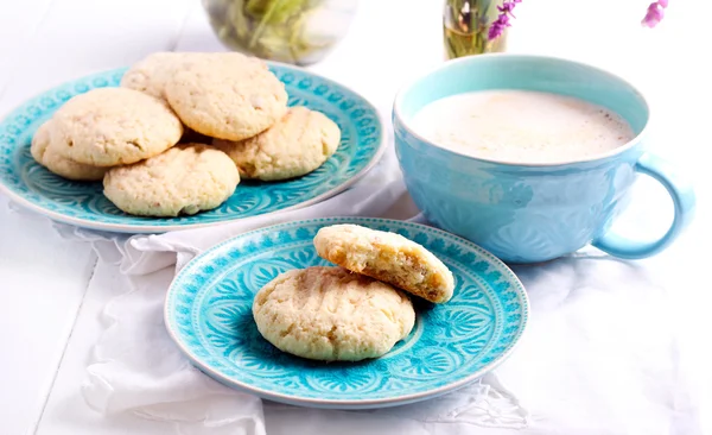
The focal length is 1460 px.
What's the physical length of the cookie at (331,314)?
=> 6.9 centimetres
Do you think the blue ceramic mug at (533,189) or the foam on coffee at (521,125) is bigger in real life?
=> the blue ceramic mug
What's the end-to-end length of the blue plate at (343,385)?
=> 15.8 centimetres
What is the depth value of the foam on coffee at (521,125)?
=> 71.0 centimetres
Planning a pinch grasp: is the blue ceramic mug at (533,189) narrower than the 4 centimetres finger gap? Return a boolean.
=> false
